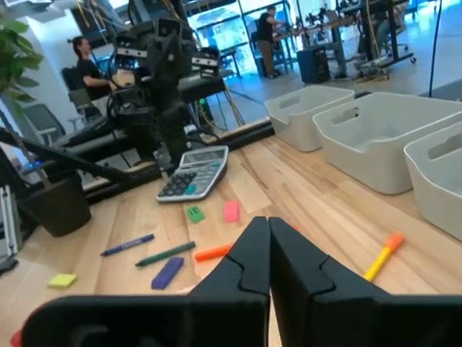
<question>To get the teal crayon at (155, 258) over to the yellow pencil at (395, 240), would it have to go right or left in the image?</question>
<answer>right</answer>
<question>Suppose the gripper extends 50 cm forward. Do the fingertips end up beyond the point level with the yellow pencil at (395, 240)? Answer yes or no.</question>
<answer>yes</answer>
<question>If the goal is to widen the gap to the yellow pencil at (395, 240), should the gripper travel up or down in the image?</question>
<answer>up</answer>
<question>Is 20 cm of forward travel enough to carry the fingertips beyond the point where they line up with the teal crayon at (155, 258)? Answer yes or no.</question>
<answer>no</answer>
